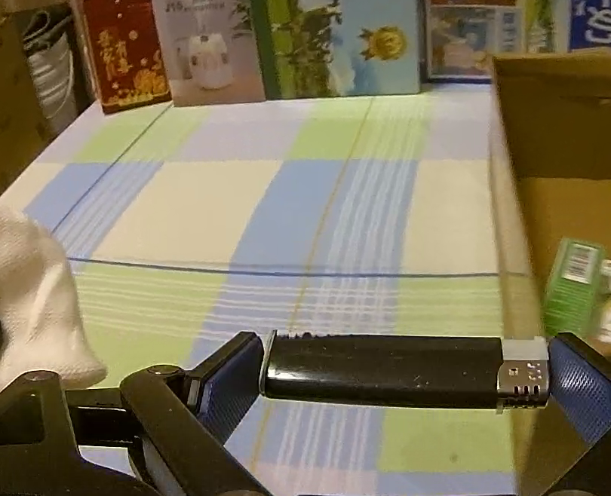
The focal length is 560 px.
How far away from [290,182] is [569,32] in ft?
1.313

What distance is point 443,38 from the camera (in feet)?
2.204

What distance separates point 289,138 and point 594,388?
574 millimetres

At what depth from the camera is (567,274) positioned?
1.069 ft

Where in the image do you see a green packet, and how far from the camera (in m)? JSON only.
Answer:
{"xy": [572, 288], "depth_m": 0.316}

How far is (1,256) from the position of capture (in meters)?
0.199

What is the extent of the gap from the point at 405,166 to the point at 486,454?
0.332 m

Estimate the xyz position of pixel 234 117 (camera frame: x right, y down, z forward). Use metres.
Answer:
(-0.094, -0.164, 0.710)

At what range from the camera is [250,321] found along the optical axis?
1.413 feet

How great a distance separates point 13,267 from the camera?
0.203 m

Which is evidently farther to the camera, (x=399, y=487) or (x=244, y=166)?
(x=244, y=166)

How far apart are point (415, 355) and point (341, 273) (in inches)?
12.67

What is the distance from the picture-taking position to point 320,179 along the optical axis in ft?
1.869

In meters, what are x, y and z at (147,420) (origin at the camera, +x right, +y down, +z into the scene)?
(-0.025, 0.026, 0.082)

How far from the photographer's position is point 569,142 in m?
0.477

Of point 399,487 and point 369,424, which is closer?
point 399,487

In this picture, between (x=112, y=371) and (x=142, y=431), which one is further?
(x=112, y=371)

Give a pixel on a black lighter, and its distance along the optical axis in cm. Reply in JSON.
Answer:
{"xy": [399, 369], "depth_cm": 13.4}

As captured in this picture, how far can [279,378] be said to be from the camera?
136mm
